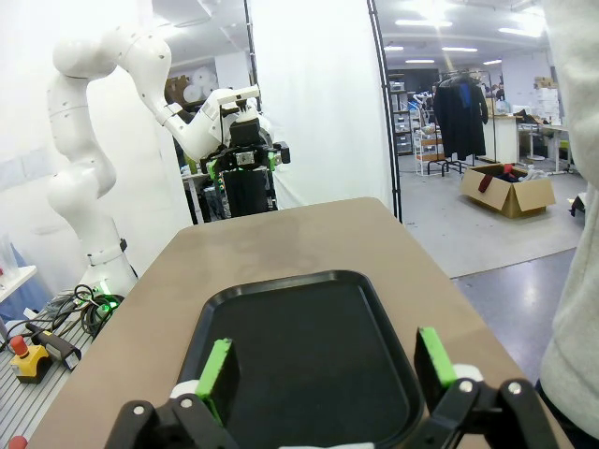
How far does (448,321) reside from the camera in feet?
1.327

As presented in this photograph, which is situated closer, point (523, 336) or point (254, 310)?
point (254, 310)

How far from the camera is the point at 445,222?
3010mm

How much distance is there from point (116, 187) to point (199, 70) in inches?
173.96

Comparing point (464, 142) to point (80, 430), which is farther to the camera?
point (464, 142)

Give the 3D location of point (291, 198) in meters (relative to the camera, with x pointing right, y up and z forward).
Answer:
(-0.057, 0.261, 2.464)

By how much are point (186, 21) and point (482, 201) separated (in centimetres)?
405.9

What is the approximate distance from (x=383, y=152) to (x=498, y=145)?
3220mm

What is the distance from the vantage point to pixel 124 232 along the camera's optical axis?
1826mm

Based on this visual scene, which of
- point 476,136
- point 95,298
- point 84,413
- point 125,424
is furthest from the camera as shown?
point 476,136

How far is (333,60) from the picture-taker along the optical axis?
7.299 feet

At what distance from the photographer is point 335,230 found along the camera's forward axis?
2.504 ft

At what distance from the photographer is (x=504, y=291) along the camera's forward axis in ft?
6.079

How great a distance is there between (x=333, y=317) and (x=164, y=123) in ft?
1.823

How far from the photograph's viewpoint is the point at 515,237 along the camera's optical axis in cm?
248.6

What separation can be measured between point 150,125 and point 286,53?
1.191 meters

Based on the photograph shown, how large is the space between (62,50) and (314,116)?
198.7 cm

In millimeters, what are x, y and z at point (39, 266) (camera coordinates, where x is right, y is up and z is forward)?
(-1813, -223, 1849)

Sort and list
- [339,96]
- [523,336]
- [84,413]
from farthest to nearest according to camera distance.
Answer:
[339,96]
[523,336]
[84,413]

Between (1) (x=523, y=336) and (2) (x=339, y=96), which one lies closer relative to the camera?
(1) (x=523, y=336)

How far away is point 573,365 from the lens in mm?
292

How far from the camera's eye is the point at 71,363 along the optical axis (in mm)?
566

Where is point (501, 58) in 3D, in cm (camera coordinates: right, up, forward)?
(389.2, 338.9, 502.9)
